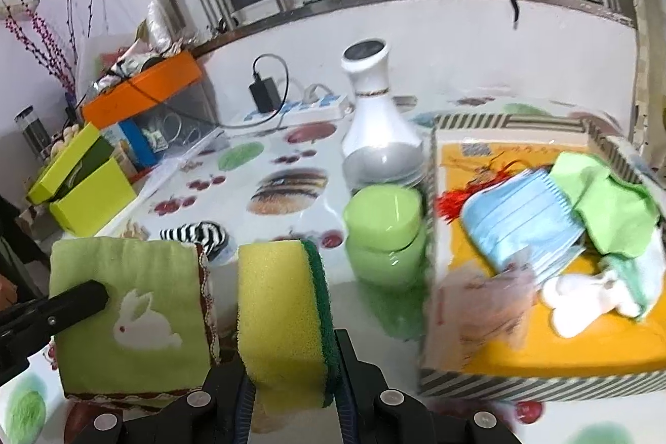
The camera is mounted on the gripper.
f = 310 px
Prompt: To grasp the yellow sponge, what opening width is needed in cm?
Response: Around 2.8cm, I'd say.

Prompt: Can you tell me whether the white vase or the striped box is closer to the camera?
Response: It's the striped box.

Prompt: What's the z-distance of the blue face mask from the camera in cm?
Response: 16.6cm from the camera.

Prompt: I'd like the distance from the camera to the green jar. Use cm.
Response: It's about 17.9cm away.

